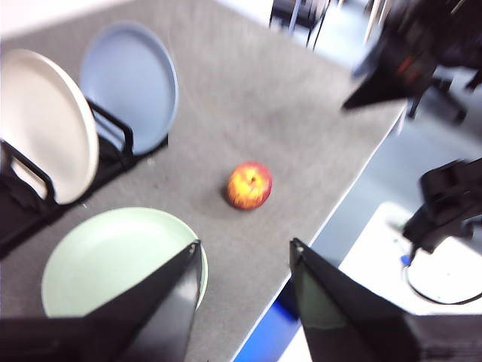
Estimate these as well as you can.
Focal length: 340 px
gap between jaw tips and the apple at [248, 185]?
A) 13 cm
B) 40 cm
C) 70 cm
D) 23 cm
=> B
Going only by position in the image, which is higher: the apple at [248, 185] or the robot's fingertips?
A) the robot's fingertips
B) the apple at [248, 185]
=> B
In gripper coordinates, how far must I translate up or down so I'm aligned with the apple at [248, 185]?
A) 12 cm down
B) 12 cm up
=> A
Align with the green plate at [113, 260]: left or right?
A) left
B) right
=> A
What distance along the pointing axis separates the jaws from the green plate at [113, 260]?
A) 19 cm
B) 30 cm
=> B
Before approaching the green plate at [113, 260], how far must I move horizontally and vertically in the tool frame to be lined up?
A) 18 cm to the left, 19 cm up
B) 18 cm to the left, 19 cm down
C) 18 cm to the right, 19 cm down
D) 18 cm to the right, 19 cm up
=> B
